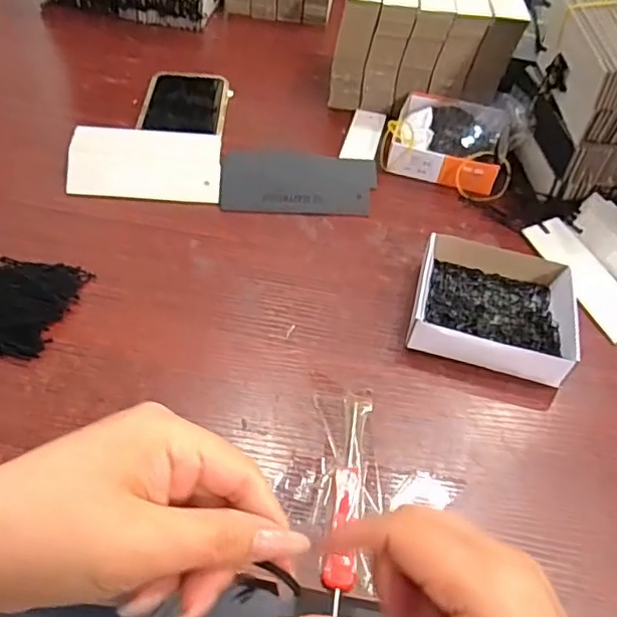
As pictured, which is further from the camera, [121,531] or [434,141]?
[434,141]

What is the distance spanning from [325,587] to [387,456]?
8.5cm

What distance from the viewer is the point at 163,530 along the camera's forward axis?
0.165m

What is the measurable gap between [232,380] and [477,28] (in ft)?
1.348

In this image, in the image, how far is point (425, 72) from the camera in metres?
0.580

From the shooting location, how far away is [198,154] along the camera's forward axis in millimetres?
493

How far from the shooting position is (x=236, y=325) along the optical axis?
38.8 centimetres

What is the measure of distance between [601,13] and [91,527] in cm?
50.1

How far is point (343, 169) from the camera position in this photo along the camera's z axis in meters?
0.522

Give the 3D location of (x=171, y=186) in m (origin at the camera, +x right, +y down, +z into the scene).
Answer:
(-0.118, -0.103, 0.481)

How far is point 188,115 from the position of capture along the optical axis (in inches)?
30.78

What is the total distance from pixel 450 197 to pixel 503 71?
15.4cm

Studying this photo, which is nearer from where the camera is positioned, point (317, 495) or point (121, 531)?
point (121, 531)

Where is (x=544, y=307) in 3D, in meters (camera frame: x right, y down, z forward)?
(0.172, 0.001, 0.426)

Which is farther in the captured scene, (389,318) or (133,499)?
(389,318)

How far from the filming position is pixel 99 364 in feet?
1.159

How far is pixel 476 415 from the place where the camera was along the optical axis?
1.169 ft

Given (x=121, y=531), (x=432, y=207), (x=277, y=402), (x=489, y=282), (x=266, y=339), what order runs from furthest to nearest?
(x=432, y=207) → (x=489, y=282) → (x=266, y=339) → (x=277, y=402) → (x=121, y=531)

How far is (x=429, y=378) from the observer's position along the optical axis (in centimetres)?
37.3

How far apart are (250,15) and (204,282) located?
0.508m

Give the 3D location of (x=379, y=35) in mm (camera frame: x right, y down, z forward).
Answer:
(67, -260, 564)

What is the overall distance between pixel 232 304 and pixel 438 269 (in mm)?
160

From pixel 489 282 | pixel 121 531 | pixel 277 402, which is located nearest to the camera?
pixel 121 531
